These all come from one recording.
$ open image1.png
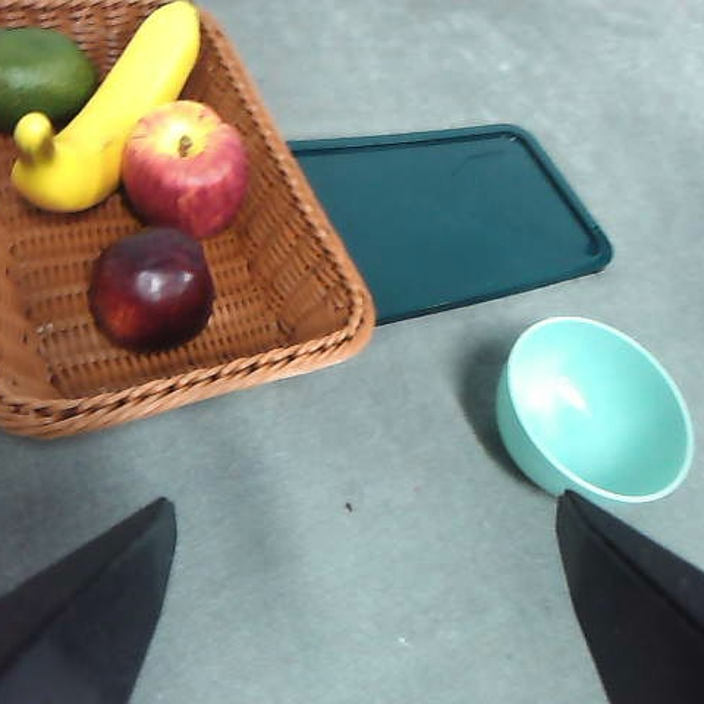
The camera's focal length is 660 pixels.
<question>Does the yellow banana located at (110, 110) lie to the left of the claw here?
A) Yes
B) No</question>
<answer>A</answer>
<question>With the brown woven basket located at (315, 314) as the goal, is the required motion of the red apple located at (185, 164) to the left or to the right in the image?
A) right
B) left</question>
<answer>A</answer>
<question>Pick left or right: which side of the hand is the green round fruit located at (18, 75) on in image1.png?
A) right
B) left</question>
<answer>B</answer>
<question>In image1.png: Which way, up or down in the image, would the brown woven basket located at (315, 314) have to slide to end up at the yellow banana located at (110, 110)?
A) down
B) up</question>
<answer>B</answer>
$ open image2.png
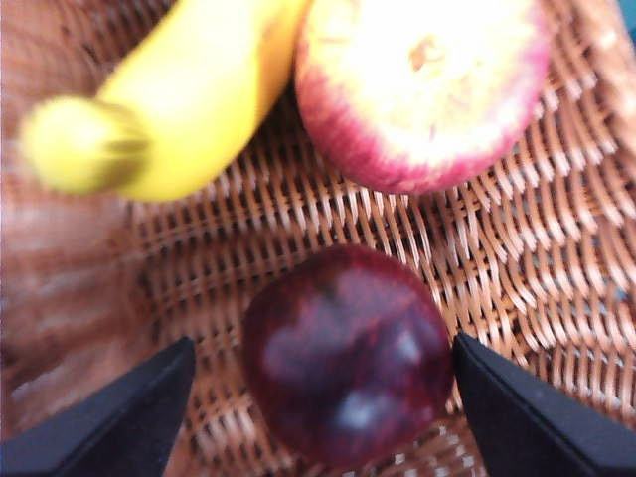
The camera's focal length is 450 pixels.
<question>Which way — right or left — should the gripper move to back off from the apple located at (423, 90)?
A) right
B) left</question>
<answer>B</answer>
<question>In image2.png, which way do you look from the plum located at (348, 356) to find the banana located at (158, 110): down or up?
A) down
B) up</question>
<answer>B</answer>
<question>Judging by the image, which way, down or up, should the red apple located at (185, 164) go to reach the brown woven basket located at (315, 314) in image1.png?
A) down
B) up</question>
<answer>A</answer>
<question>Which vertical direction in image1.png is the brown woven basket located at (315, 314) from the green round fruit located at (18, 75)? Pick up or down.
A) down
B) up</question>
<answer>A</answer>
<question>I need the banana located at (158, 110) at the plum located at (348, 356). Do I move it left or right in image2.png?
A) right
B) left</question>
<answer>A</answer>
